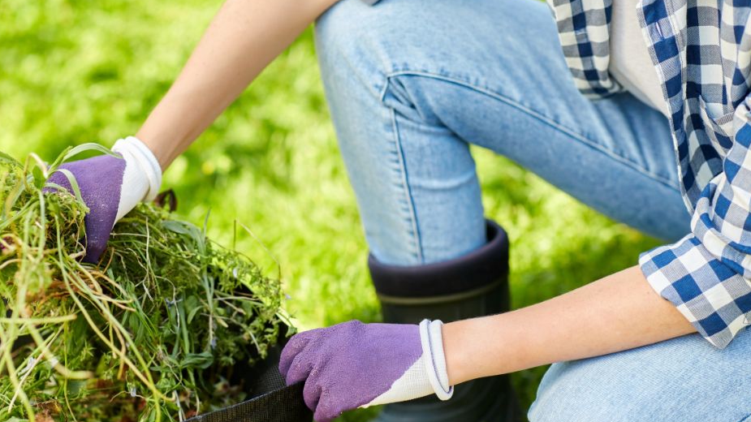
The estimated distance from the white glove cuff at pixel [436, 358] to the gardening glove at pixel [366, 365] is seven centimetres.
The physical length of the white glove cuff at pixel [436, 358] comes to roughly eight centimetres.
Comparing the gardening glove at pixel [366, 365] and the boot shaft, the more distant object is the boot shaft.
